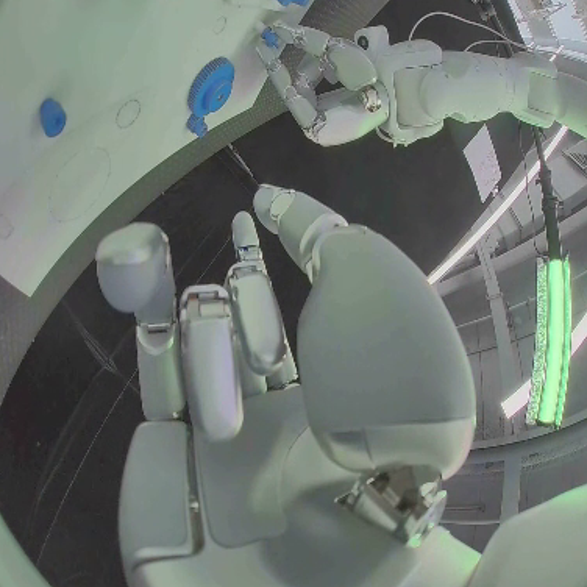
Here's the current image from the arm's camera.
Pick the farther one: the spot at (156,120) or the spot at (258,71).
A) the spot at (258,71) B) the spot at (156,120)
A

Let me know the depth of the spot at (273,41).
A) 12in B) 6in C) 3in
B

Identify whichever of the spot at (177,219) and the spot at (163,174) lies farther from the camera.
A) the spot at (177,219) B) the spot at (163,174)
A

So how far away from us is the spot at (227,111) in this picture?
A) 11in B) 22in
A

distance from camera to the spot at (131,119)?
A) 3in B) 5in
B

